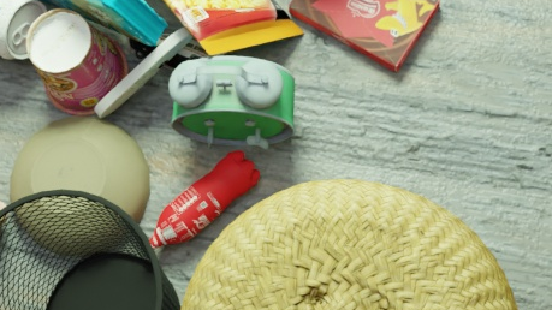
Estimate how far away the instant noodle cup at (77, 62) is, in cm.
116.8
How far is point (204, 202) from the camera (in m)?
1.101
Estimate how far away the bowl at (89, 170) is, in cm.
115.4
